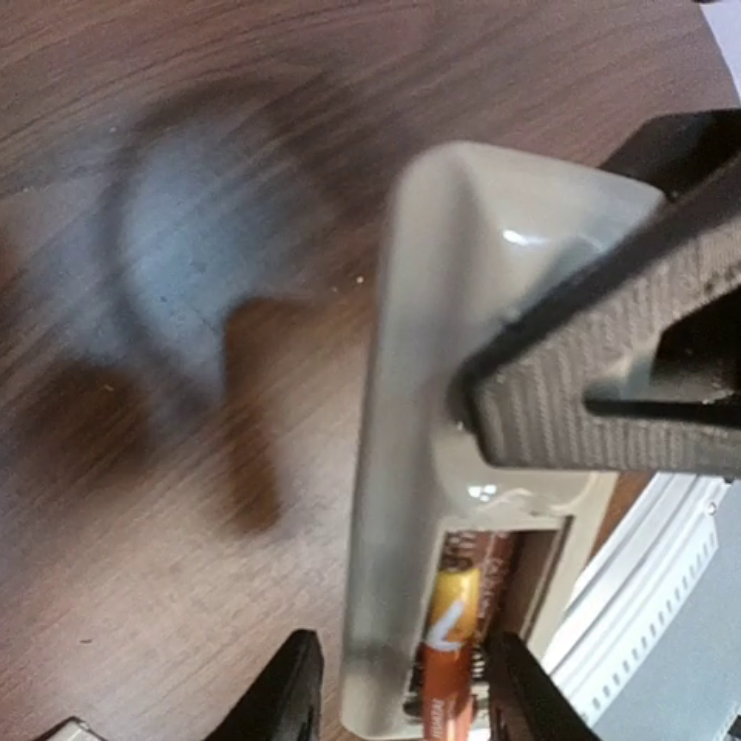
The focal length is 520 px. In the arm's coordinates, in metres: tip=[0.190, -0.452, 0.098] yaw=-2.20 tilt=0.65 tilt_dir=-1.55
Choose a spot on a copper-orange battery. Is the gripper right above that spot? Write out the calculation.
Copper-orange battery: at (453, 618)
Spot straight below the gripper: (405, 654)
Offset right in the image ~ 0.005 m
Offset up in the image ~ 0.011 m
Image right, in the arm's axes = (cos(yaw), sin(yaw)) = (cos(-2.20), sin(-2.20)) = (-0.589, -0.808)
Image up, in the arm's axes = (-sin(yaw), cos(yaw)) = (0.808, -0.589)
Move = offset right * image right + offset up * image up = 0.005 * (-0.589, -0.808) + 0.011 * (0.808, -0.589) = (0.006, -0.011) m
New position = tip + move = (0.190, -0.452) + (0.006, -0.011) = (0.196, -0.463) m
Distance to move = sqrt(0.006**2 + (-0.011)**2) = 0.013 m
Lined up (within 0.02 m)? 0.013 < 0.02, so yes
